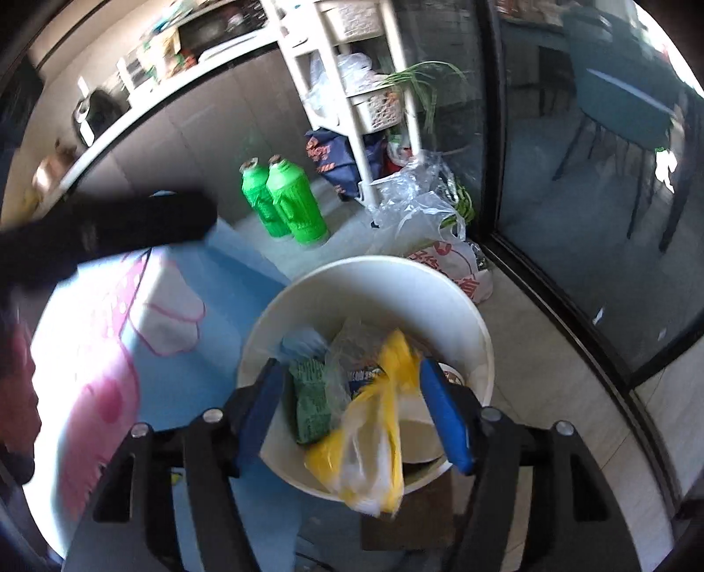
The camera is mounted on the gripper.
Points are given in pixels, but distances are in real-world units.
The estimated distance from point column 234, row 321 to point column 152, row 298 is 0.096 m.
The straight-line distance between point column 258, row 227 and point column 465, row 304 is 1.130 m.
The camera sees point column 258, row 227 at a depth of 1.149 m.
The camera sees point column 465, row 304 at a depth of 0.188 m.
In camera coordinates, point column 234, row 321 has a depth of 0.235 m.
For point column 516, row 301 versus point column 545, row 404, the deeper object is point column 516, row 301.
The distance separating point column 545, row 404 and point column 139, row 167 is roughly 1.589 m.
